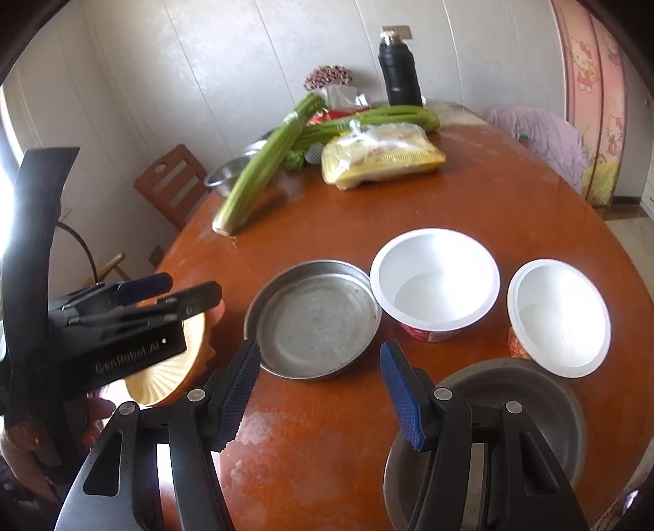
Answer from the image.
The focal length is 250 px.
Distance from camera to the spot at pixel (160, 177): does it exceed 60 in? Answer yes or no. No
Seen from the camera, which is farther off, the spot at pixel (285, 494) or the spot at pixel (506, 246)? The spot at pixel (506, 246)
Report the depth value at the spot at pixel (185, 433). Give it in inches. 2.2 in
Ranking the spot at pixel (318, 477) and the spot at pixel (279, 282) by distance from the camera, which comes out farther? The spot at pixel (279, 282)
Give me the range from the camera to the spot at pixel (146, 139). Give it in inches. 38.9 in
Judging from the image, how far is the spot at pixel (146, 139) from the spot at pixel (506, 246)? Give it in inches. 62.8 in
